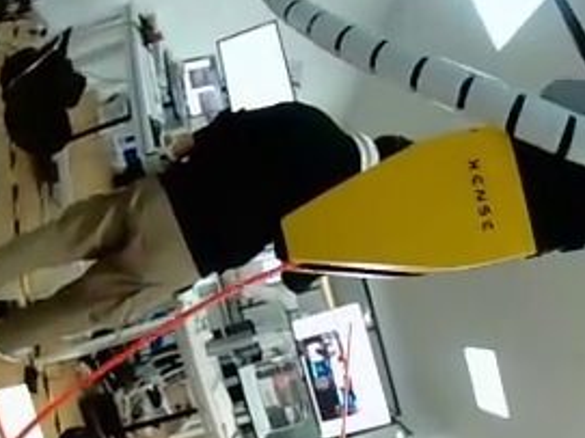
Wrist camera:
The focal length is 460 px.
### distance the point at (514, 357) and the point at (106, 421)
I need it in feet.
roughly 9ft

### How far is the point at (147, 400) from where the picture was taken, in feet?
roughly 9ft

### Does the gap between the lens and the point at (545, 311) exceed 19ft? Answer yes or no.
no

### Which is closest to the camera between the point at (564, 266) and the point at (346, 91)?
the point at (564, 266)

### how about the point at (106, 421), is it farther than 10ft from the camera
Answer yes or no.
no

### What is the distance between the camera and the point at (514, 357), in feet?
roughly 9ft

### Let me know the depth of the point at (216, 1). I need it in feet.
roughly 10ft

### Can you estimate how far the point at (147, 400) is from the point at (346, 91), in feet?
roughly 13ft

